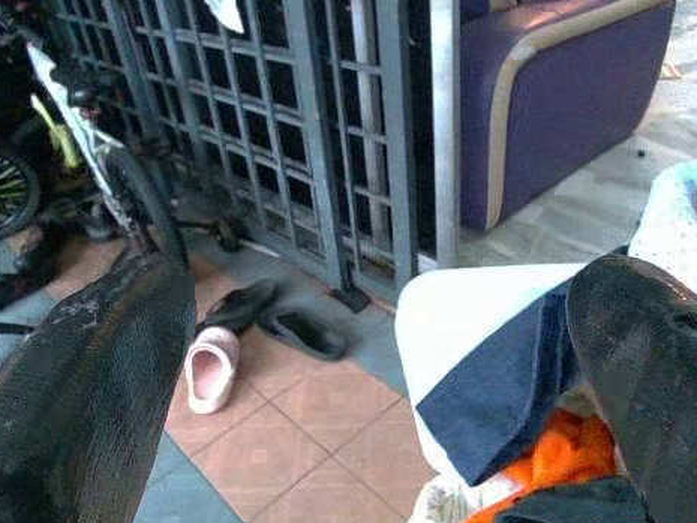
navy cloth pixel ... (502, 379)
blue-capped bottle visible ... no
